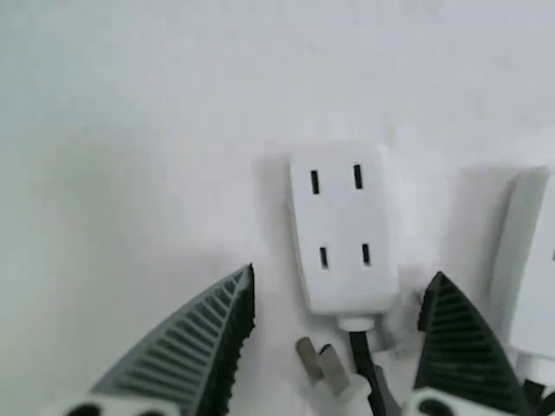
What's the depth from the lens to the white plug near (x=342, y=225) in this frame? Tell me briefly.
Close to 5.1 inches.
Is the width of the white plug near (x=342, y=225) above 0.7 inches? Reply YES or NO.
YES
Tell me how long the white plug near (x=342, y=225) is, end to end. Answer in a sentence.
It's 2.2 inches long.
